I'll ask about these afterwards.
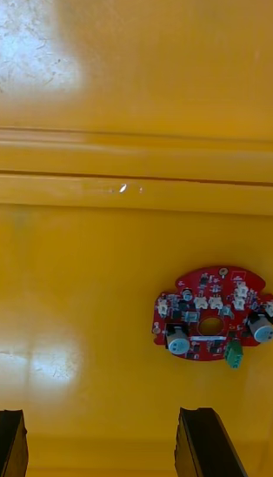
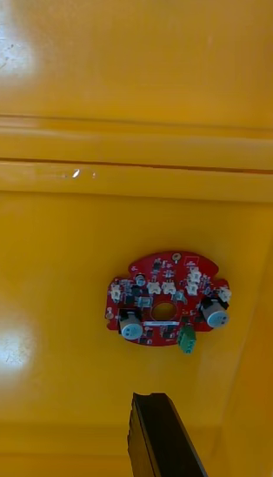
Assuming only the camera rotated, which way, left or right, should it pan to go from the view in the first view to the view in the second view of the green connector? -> Right.
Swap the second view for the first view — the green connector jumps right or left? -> Right.
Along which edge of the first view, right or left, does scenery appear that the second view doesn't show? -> Left.
